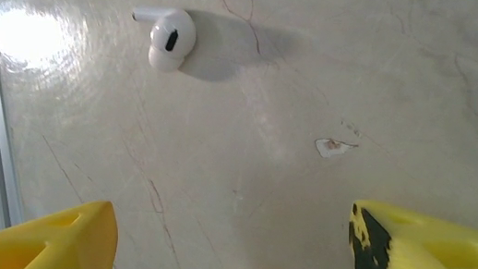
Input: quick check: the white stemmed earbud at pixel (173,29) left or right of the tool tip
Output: left
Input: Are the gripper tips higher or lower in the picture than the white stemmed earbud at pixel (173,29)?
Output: lower
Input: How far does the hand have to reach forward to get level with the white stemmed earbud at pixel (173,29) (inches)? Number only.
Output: 1.9
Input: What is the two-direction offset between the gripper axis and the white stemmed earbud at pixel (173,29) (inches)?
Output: left by 0.8; up by 1.4
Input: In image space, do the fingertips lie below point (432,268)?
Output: no
